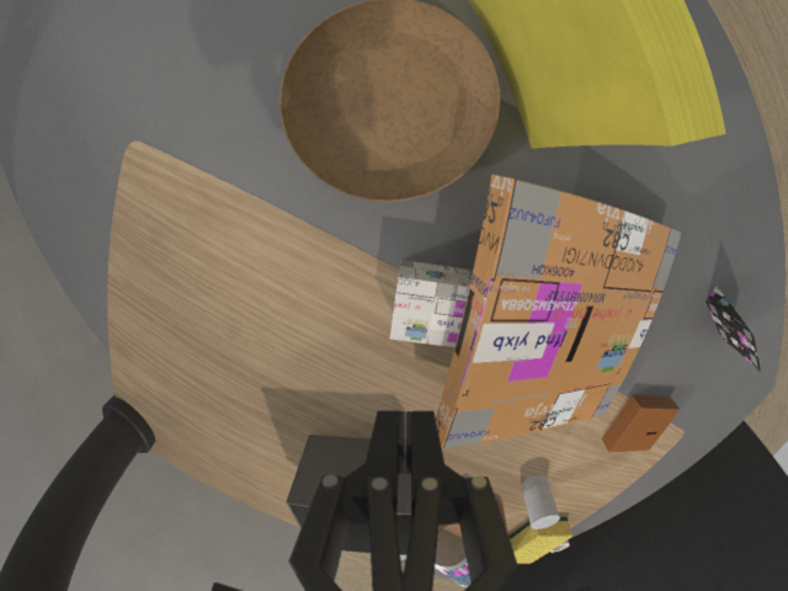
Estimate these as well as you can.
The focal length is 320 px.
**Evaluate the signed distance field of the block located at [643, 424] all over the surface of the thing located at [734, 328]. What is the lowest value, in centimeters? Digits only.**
9

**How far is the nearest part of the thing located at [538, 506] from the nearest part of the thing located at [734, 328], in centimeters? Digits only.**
25

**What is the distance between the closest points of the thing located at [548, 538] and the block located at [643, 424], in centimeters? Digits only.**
16

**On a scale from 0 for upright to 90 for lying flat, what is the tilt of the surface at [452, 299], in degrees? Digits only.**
90

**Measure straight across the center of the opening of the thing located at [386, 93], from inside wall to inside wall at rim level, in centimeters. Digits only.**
12

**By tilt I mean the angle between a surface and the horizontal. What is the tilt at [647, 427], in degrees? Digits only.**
2

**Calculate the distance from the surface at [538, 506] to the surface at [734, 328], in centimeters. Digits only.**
26

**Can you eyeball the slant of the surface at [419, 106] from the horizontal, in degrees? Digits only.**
0

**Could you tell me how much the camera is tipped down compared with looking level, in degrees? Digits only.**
66

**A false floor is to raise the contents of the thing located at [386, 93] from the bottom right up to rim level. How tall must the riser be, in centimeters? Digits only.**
2

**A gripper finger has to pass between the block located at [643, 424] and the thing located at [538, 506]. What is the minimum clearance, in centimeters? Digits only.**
8

